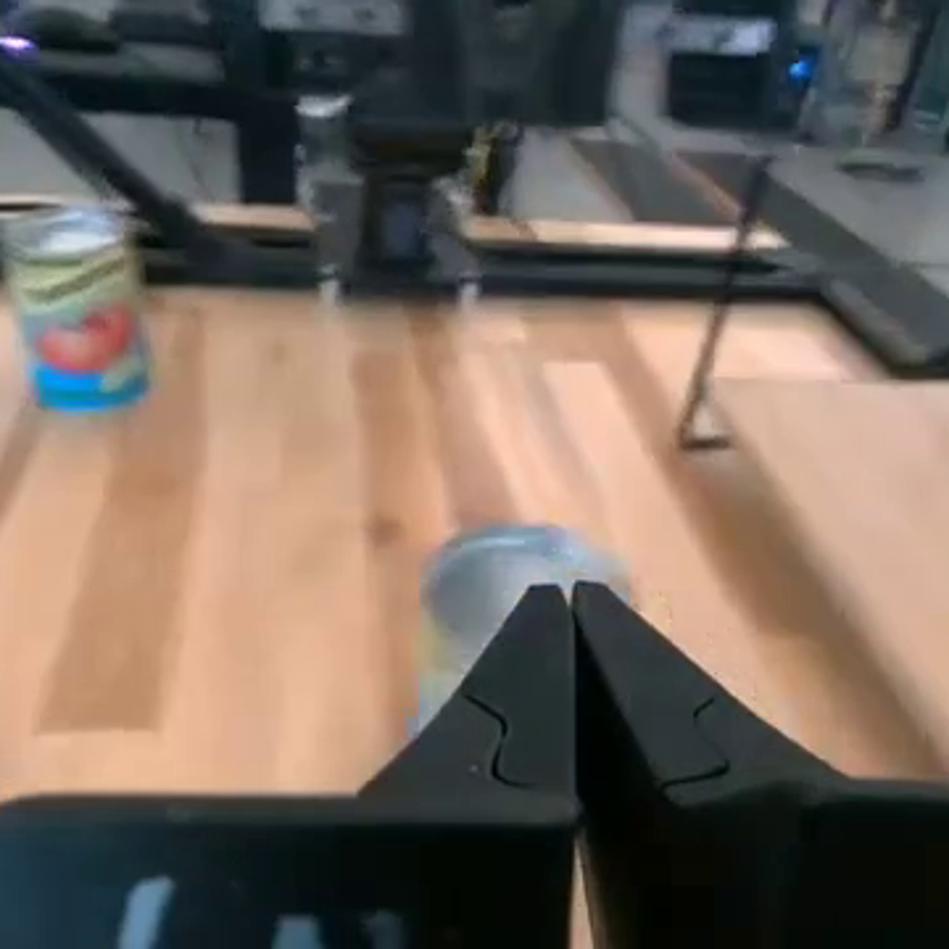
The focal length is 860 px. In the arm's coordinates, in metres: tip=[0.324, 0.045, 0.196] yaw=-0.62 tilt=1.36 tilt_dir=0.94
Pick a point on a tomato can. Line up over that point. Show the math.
Tomato can: at (72, 262)
Going straight down, the gripper lands: below the image
Gap right in the image: about -0.220 m
Gap up in the image: about 0.358 m
Image right, in the arm's axes = (cos(yaw), sin(yaw)) = (cos(-0.62), sin(-0.62)) = (0.814, -0.581)
Image up, in the arm's axes = (-sin(yaw), cos(yaw)) = (0.581, 0.814)
Move = gap right * image right + gap up * image up = -0.220 * (0.814, -0.581) + 0.358 * (0.581, 0.814) = (0.029, 0.419) m
Goal = tip + move = (0.324, 0.045) + (0.029, 0.419) = (0.353, 0.464) m
Length of the move = sqrt(0.029^2 + 0.419^2) = 0.420 m
Lined up already (within 0.02 m)? 0.420 >= 0.02, so no
